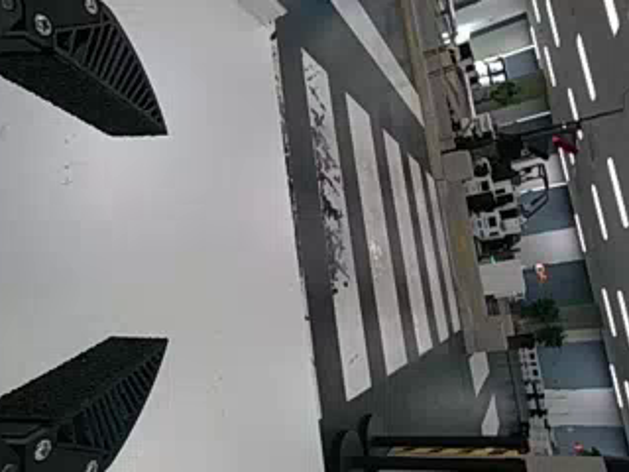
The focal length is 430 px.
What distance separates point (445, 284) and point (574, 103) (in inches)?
253.59

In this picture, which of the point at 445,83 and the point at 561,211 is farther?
the point at 561,211

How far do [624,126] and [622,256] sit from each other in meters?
3.13

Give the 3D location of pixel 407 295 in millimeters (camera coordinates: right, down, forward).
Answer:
(862, 554, 3949)

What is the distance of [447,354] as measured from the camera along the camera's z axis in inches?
197.59

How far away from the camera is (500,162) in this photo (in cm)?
951.2

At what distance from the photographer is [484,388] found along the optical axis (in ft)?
22.61

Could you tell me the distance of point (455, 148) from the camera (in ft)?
22.23

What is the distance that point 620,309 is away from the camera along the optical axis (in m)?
9.27

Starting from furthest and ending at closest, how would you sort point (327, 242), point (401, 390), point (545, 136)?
point (545, 136) → point (401, 390) → point (327, 242)

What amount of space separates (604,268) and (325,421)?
10.58 meters

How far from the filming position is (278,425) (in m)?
0.56

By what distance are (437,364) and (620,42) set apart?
4.97 meters

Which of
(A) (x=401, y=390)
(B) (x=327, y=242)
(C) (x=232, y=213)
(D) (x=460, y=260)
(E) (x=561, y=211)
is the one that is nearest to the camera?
(C) (x=232, y=213)

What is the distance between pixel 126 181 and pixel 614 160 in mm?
8669

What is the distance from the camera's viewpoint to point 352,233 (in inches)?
119.03

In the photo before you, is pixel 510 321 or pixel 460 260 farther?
pixel 510 321

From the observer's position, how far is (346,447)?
7.423 feet

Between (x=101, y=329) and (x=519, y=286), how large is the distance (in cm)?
904.9

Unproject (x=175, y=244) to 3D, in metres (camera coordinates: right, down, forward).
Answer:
(-0.150, 0.010, 0.463)

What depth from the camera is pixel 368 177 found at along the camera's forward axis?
3.56 meters

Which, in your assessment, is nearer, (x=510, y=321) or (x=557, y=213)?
(x=510, y=321)

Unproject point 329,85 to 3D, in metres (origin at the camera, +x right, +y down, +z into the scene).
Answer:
(0.109, -1.123, 3.175)
